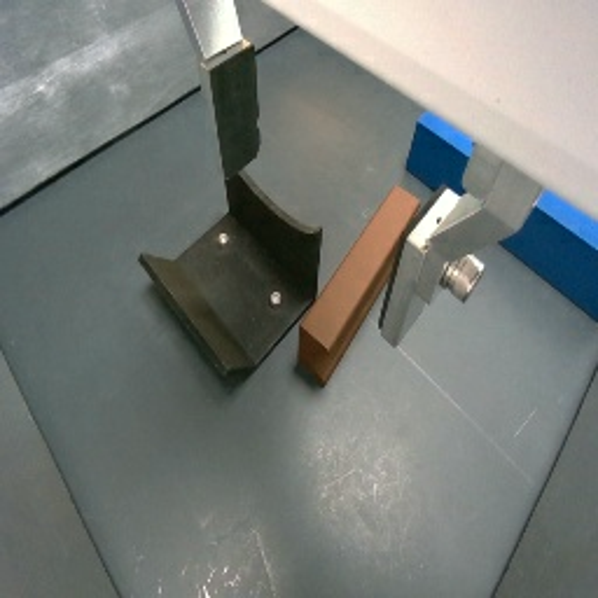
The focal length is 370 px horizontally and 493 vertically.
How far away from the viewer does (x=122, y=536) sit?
25.5cm

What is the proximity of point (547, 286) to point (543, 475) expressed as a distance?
14.7cm

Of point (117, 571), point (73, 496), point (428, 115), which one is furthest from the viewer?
point (428, 115)

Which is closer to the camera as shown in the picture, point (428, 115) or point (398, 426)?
point (398, 426)

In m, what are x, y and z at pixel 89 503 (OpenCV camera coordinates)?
(-0.148, 0.112, 0.264)

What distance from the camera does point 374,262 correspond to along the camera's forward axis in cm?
30.3

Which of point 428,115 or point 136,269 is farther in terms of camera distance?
point 428,115

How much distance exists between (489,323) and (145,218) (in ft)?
1.151

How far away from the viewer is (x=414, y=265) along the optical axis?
117mm

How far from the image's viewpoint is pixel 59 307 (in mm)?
337

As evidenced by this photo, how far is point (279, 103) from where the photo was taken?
1.558 ft

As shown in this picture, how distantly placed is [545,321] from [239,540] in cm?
30.6

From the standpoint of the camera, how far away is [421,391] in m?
0.305

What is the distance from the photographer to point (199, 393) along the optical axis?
0.991 feet

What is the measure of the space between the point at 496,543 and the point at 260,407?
0.613 ft

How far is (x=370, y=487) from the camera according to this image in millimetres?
271

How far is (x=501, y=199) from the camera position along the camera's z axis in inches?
3.42

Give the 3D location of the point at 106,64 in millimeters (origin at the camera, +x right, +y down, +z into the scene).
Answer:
(-220, -208, 427)

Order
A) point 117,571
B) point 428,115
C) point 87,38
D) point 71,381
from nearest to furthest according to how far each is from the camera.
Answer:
point 117,571, point 71,381, point 428,115, point 87,38

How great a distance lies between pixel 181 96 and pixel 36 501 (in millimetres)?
379

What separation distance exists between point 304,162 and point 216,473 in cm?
27.6

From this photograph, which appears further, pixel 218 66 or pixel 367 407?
pixel 367 407

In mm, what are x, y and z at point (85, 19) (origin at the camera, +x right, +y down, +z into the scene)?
(-239, -242, 416)
